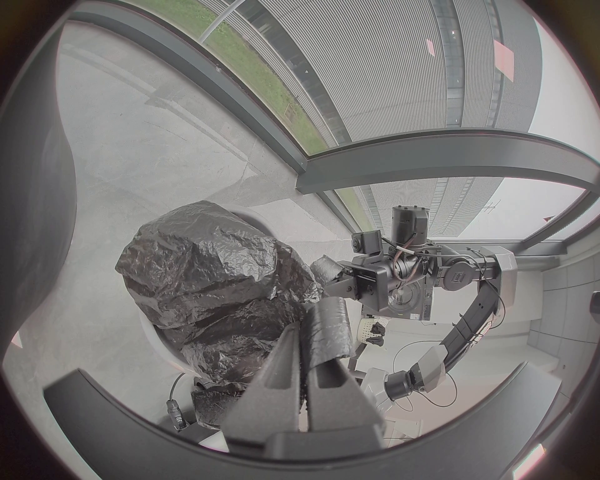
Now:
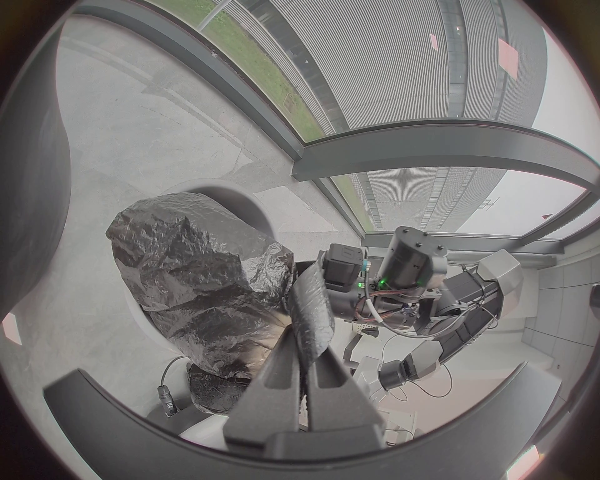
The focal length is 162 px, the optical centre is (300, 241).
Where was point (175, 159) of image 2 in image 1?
[182, 176]
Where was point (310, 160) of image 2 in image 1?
[314, 172]
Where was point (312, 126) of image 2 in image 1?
[314, 136]
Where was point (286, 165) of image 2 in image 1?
[290, 178]
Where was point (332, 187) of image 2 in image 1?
[336, 198]
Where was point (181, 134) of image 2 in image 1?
[187, 150]
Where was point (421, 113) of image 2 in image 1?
[421, 120]
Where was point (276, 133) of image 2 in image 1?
[280, 148]
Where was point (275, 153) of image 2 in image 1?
[280, 167]
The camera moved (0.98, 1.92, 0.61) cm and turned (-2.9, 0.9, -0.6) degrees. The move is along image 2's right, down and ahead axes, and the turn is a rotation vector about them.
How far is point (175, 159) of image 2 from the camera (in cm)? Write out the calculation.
Same point in image 1: (182, 176)
Lens distortion: too large to triangulate
Depth ≈ 30.5 cm
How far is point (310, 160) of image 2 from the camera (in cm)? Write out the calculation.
Same point in image 1: (314, 172)
Lens distortion: small
Corrected for the turn = (314, 172) rotated by (2.9, -0.9, 0.6) degrees = (313, 162)
Disparity in x = 313 − 310 = 3 px, too small to triangulate
Depth ≈ 65.6 cm
